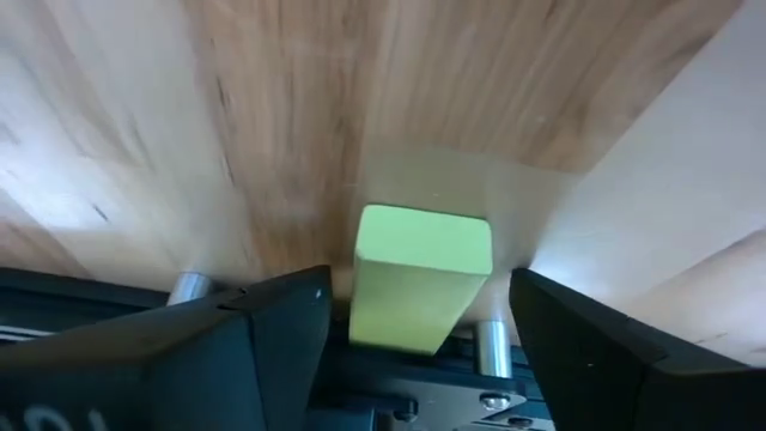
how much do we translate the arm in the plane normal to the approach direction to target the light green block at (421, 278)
left by 0.2 cm, then up by 1.2 cm
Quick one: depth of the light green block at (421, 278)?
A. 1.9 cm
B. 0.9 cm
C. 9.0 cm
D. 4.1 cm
C.
